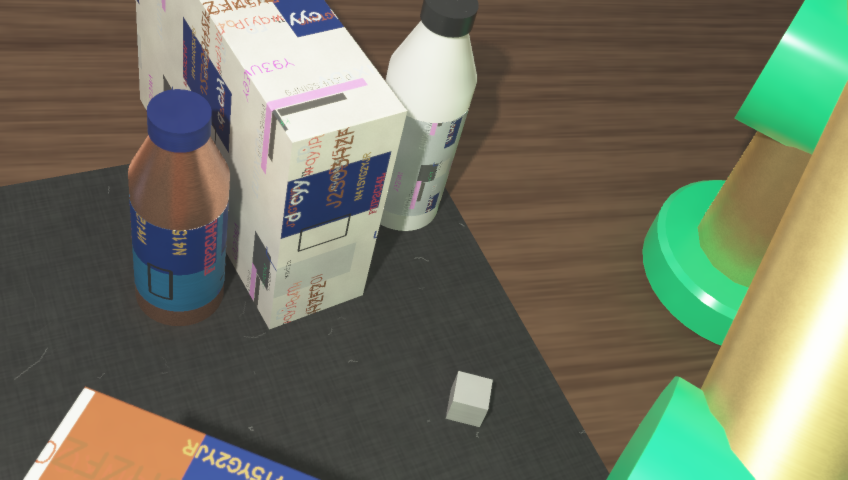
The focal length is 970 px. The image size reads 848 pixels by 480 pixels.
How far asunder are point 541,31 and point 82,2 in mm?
357

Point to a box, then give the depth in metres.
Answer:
(284,138), 0.457 metres

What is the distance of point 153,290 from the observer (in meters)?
0.54

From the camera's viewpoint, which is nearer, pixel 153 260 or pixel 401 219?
pixel 153 260

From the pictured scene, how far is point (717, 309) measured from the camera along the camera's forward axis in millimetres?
604

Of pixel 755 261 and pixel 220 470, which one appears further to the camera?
pixel 755 261

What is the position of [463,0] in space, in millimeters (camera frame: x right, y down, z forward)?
(21, -130, 529)

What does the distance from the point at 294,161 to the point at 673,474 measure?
0.22 m

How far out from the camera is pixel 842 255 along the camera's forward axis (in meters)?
0.38

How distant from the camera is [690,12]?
85.9 cm

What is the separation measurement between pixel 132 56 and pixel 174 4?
0.551 ft

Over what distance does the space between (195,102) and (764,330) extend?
0.912ft

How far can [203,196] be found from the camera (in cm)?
48.4

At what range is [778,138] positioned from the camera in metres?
0.54

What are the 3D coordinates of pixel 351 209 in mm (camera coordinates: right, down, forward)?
(-39, -16, 519)

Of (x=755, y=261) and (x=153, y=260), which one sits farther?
(x=755, y=261)

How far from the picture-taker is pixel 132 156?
0.63m

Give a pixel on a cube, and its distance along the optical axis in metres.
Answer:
[469,399], 0.542 metres

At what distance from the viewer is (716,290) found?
61.0 cm
